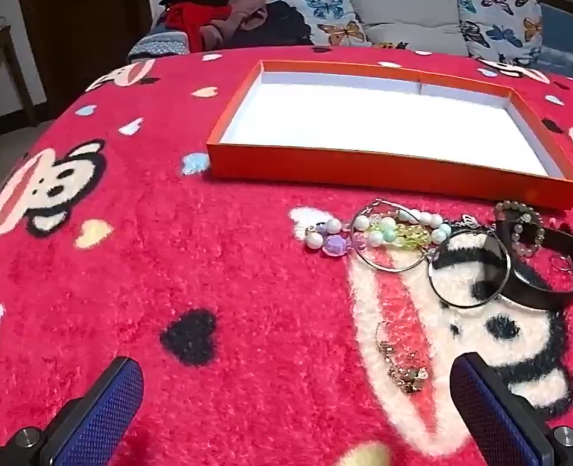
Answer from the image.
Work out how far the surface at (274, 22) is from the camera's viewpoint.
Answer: about 139.5 centimeters
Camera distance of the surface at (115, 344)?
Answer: about 18.0 centimeters
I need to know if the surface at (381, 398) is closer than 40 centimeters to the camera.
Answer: yep
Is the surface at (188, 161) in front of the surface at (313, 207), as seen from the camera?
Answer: nope
